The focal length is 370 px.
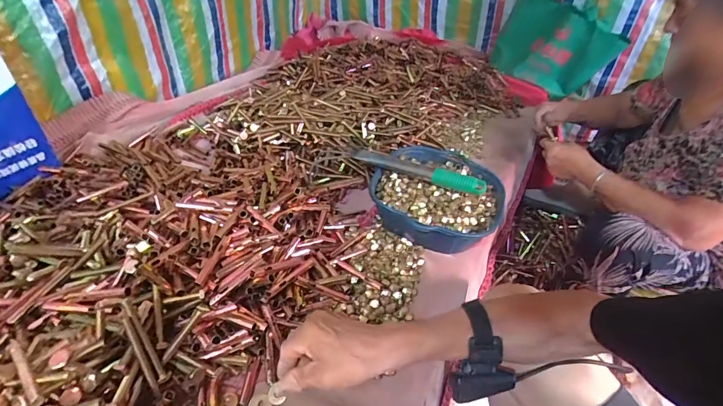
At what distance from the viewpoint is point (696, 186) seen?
0.696 metres

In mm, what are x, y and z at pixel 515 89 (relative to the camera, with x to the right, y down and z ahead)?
(528, -390, 1274)

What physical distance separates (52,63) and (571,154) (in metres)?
1.145

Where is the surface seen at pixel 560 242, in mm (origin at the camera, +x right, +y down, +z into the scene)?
(583, 117, 1086)

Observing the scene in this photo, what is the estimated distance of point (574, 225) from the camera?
113.5 centimetres

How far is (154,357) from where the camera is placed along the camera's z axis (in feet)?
1.381

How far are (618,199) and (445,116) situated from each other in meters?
0.489

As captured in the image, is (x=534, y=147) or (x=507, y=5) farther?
(x=507, y=5)

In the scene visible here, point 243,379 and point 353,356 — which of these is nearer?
point 353,356

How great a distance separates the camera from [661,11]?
3.837 feet

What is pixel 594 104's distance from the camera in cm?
101.5

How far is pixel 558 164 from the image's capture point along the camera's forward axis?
0.828 metres

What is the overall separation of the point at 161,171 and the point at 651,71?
1.517 meters

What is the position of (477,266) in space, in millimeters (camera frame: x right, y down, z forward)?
(197, 108, 629)

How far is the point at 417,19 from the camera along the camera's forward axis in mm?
1510

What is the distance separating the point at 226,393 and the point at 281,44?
1316 millimetres

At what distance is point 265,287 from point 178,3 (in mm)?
910

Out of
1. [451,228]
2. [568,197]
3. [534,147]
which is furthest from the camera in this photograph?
[568,197]

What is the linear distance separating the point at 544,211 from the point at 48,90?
1.384 meters

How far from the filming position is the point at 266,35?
1.352 m

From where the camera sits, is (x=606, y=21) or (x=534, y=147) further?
(x=606, y=21)

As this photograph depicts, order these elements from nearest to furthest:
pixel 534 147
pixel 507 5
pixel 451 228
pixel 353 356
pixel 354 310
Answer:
pixel 353 356
pixel 354 310
pixel 451 228
pixel 534 147
pixel 507 5

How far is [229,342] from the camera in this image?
0.457 metres
